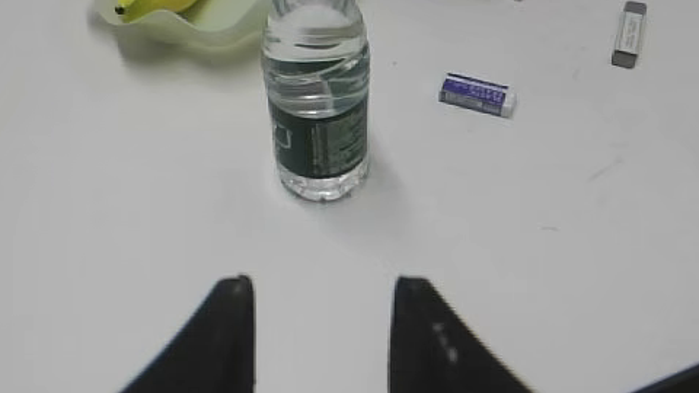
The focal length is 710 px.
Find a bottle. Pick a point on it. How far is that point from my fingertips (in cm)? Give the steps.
Where the fingertips would meet: at (318, 324), depth ~ 12.0 cm
Bottle: at (316, 70), depth ~ 36.5 cm
Ahead = object depth - fingertip depth = 36.5 - 12.0 = 24.5 cm
Right of the fingertips ~ 0.4 cm
Down from the fingertips ~ -6.5 cm
Total distance = sqrt(ahead**2 + right**2 + down**2) = sqrt(24.5**2 + 0.4**2 + (-6.5)**2) = 25.4 cm
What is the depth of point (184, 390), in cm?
8.2
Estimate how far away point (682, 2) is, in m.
0.554
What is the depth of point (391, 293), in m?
0.397
